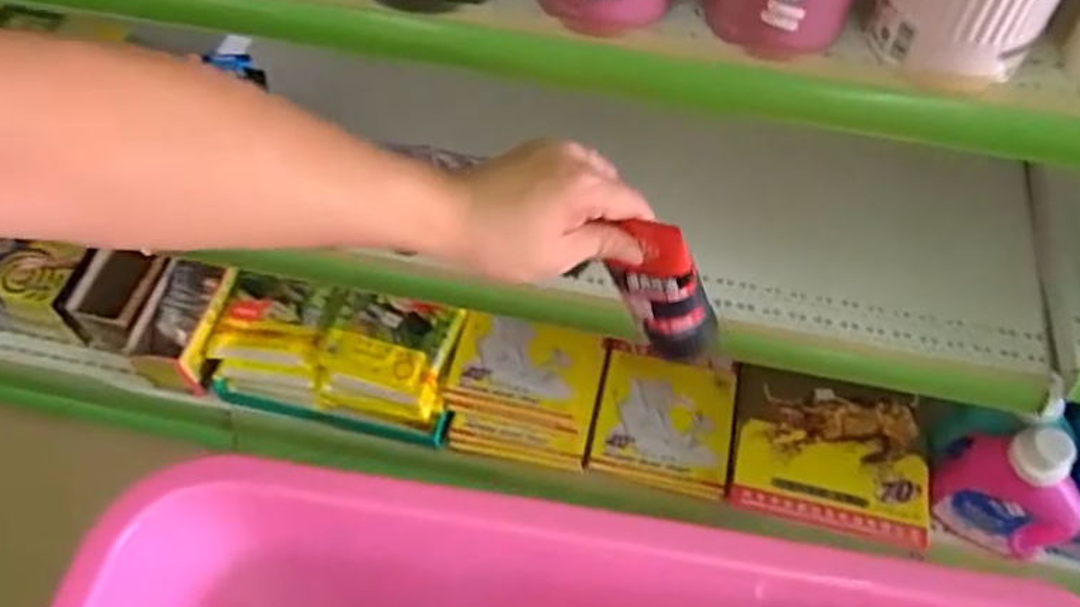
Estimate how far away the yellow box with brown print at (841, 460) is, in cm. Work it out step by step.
Opposite edges: (735, 441), (929, 477)
Actual size ≈ 24.6 cm
Size in the image = √((929 − 735)² + (477 − 441)²) = 197 px
Focal length ≈ 840 px
Depth = focal length × actual size / size in the image = 840 × 24.6 / 197 = 104.9 cm
